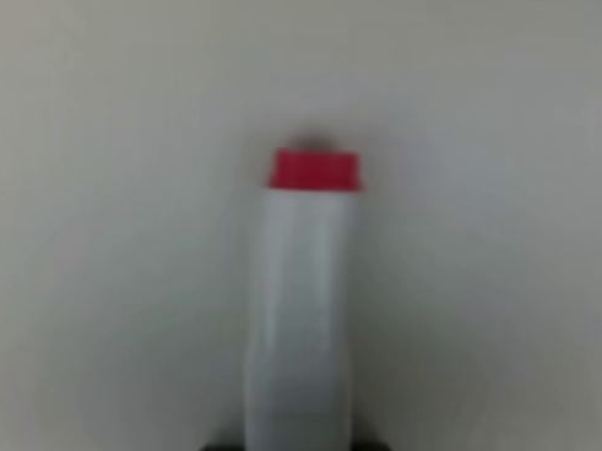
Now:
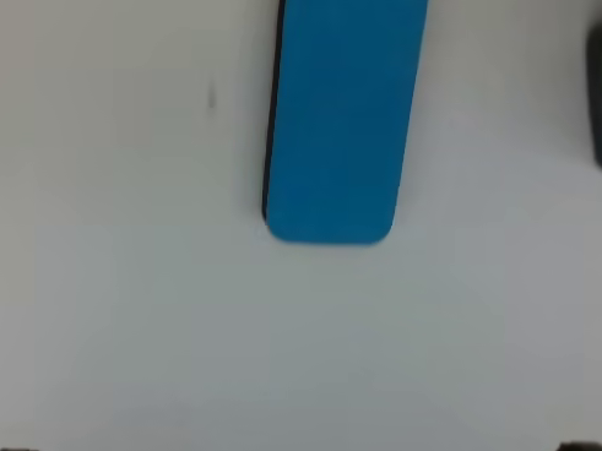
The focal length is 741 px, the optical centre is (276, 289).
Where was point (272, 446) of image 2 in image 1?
out of view
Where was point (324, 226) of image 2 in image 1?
out of view
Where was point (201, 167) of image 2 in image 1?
out of view
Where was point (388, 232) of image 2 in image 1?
out of view
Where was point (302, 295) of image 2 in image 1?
out of view
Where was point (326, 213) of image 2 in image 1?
out of view
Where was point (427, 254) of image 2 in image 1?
out of view
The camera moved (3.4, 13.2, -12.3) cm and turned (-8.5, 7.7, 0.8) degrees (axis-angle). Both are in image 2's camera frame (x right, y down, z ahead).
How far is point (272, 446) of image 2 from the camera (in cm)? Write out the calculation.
In image 1: out of view, so can't triangulate
Depth ≈ 30.9 cm
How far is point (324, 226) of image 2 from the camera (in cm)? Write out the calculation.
In image 1: out of view, so can't triangulate
Depth ≈ 26.6 cm
